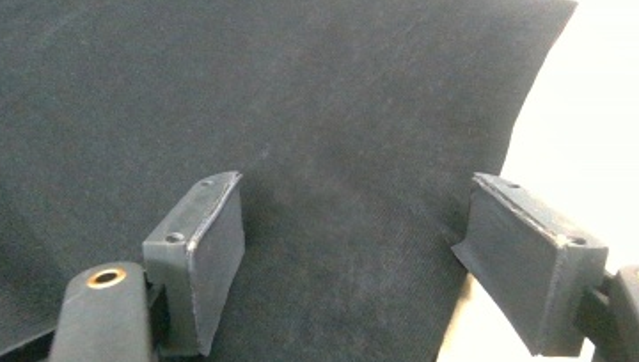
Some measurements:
Question: What is the distance between the camera and the spot at [359, 199], in cm? A rough figure will do.
Answer: 12 centimeters

Question: Tell me if the flat cloth seen at [210, 75] is nearer to the camera than 40 centimeters.
Answer: Yes

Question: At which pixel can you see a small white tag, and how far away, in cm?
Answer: Small white tag not visible

